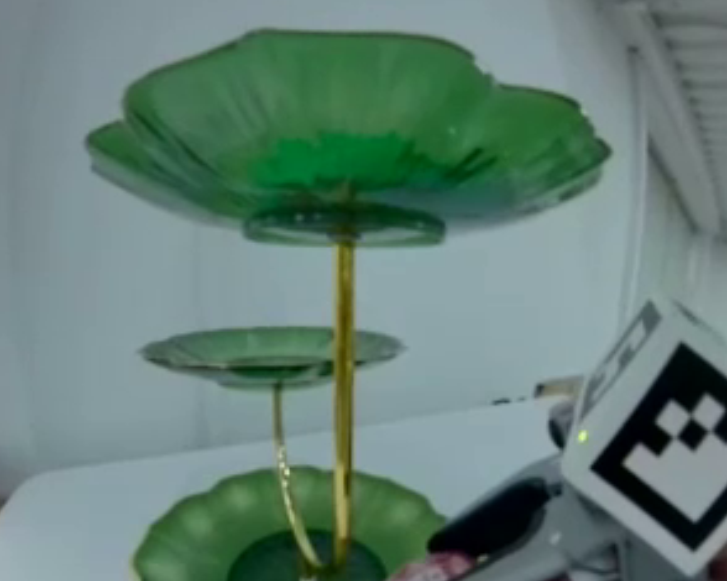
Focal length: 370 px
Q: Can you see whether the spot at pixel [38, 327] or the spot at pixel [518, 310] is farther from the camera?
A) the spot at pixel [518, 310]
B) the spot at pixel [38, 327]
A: A
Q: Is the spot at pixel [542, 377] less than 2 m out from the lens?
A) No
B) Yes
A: B
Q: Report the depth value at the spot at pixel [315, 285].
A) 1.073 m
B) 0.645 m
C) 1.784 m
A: B
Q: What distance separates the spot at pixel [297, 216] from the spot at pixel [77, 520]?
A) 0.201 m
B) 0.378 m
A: B
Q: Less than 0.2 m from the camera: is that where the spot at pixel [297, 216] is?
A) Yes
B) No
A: A
